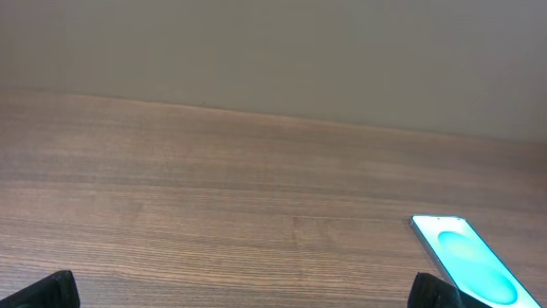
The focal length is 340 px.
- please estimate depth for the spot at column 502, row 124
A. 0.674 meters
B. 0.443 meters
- A. 0.674 meters
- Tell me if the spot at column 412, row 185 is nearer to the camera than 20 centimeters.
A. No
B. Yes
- A. No
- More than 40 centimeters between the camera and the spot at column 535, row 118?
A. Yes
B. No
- A. Yes
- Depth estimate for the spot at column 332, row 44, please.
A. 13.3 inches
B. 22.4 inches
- B. 22.4 inches
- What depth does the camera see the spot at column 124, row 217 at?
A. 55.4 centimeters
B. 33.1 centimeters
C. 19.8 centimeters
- B. 33.1 centimeters
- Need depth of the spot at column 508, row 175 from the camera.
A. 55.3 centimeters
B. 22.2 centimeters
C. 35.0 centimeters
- A. 55.3 centimeters
